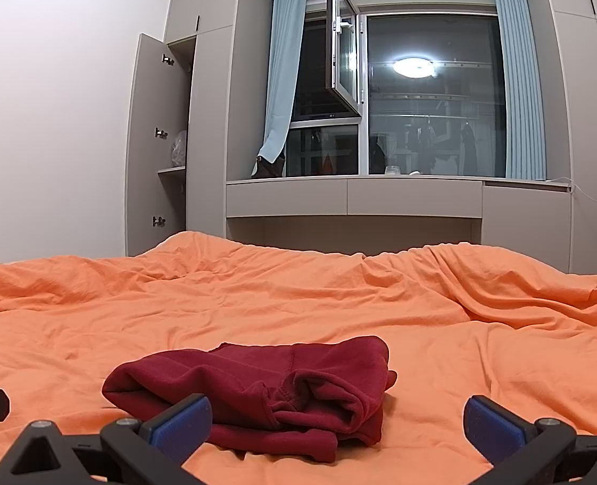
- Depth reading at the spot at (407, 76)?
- 2.67 metres
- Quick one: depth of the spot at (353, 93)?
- 2.52 metres
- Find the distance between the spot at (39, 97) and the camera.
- 1.56 metres
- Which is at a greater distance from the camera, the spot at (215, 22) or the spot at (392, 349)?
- the spot at (215, 22)
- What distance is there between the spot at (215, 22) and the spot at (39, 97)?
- 1.21 metres
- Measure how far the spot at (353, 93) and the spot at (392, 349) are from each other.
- 2.24 metres
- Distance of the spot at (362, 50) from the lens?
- 2.62 metres
